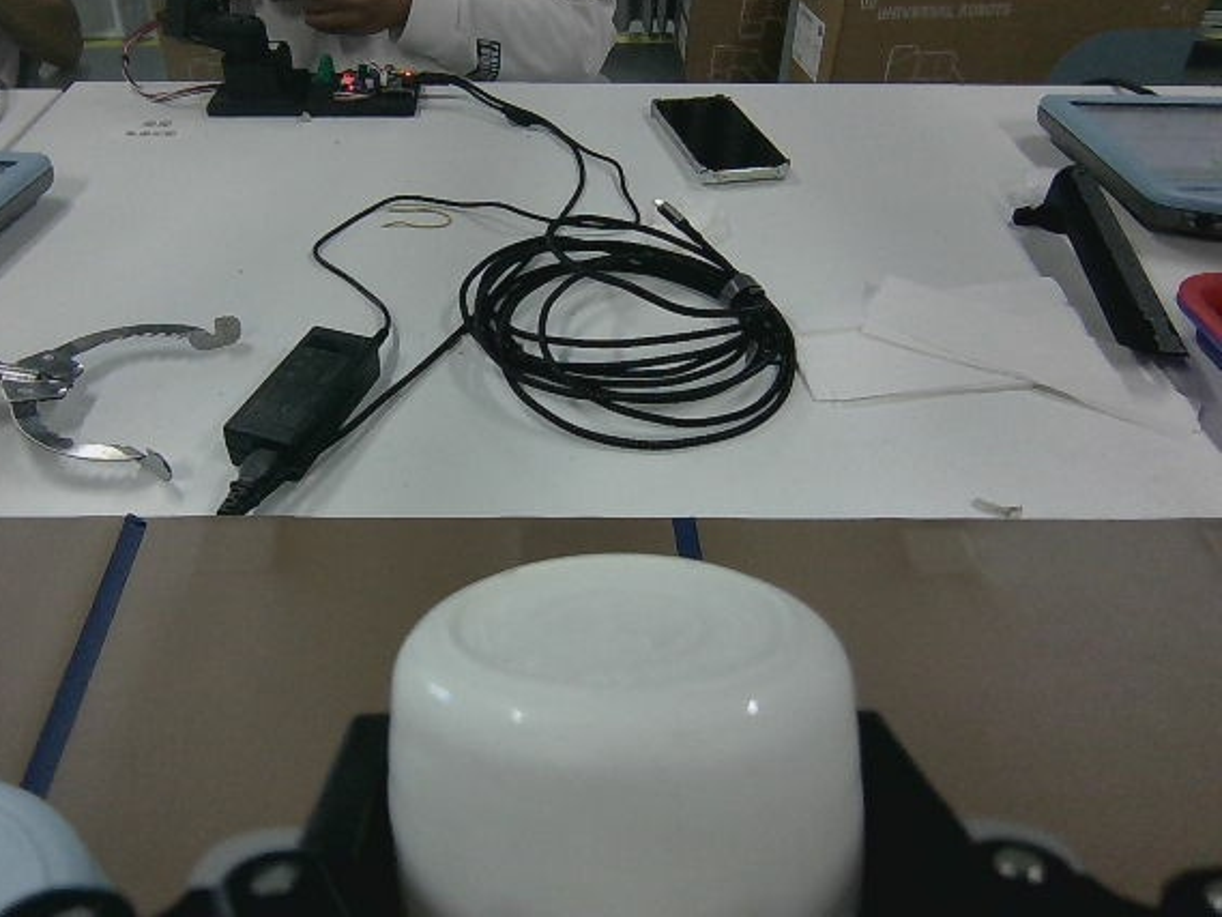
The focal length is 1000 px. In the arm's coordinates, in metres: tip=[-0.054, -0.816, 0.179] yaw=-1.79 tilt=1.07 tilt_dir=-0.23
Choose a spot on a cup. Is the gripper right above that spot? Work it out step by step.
Cup: at (628, 733)
Going straight down, the gripper lands at: (612, 761)
Gap right in the image ≈ -0.003 m
Gap up in the image ≈ -0.033 m (measured in the arm's xy plane; from this camera angle, the point appears above the landing spot)
Image right, in the arm's axes = (cos(yaw), sin(yaw)) = (cos(-1.79), sin(-1.79)) = (-0.217, -0.976)
Image up, in the arm's axes = (-sin(yaw), cos(yaw)) = (0.976, -0.217)
Move = gap right · image right + gap up · image up = -0.003 · (-0.217, -0.976) + (-0.033) · (0.976, -0.217) = (-0.032, 0.010) m
Target = tip + move = (-0.054, -0.816) + (-0.032, 0.010) = (-0.086, -0.806) m
Length of the move = √((-0.032)² + 0.010²) = 0.034 m
Lined up (within 0.02 m)? 0.034 ≥ 0.02, so no
